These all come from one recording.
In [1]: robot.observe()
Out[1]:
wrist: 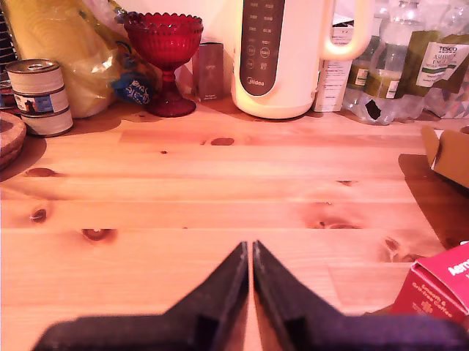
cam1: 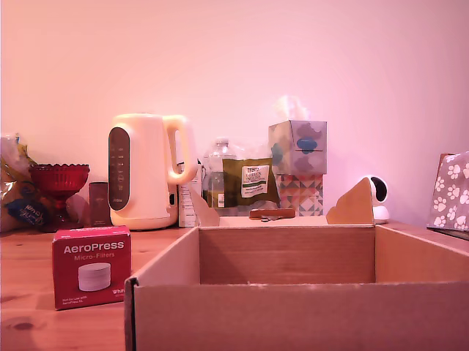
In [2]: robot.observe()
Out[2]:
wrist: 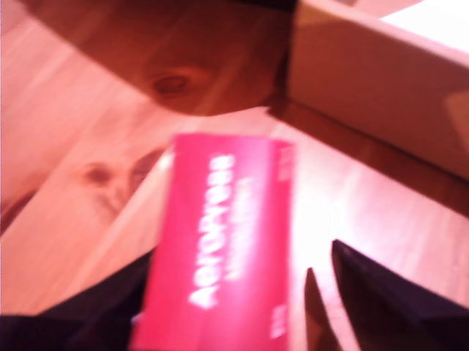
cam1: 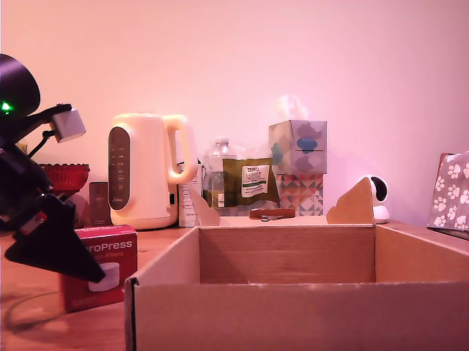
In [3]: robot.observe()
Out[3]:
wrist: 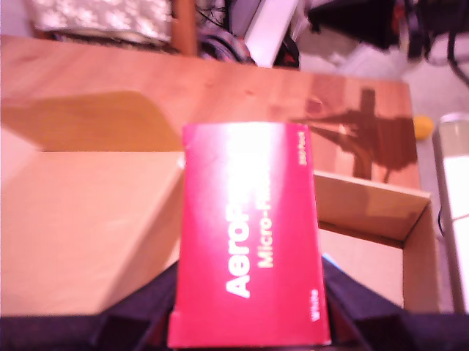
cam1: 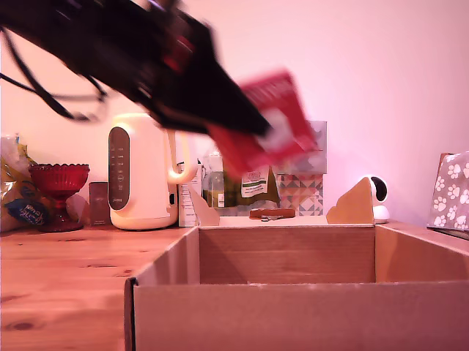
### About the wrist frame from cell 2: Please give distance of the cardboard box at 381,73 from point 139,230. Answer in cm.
13 cm

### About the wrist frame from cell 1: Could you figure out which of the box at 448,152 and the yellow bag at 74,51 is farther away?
The yellow bag

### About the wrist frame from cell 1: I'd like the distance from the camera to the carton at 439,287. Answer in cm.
21 cm

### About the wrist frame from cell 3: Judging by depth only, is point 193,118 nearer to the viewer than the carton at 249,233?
No

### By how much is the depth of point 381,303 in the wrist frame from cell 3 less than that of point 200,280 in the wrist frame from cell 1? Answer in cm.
21 cm

